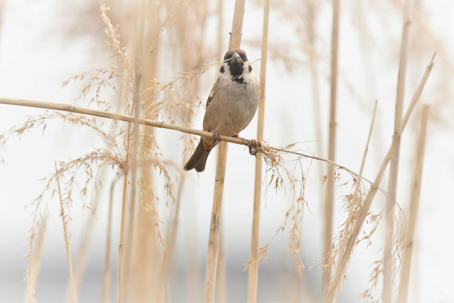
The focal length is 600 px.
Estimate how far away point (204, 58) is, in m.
0.616
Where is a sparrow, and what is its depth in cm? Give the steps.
Position in the image: (228, 105)
Edges: (199, 172), (247, 57)
Size in pixels = sqrt((247 - 199)^2 + (172 - 57)^2) = 125 px
Real size ≈ 12.0 cm
Depth = focal length * real size / size in pixels = 600 * 12.0 / 125 = 57.6 cm
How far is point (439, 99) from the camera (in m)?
0.605
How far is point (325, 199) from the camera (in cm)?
53.4
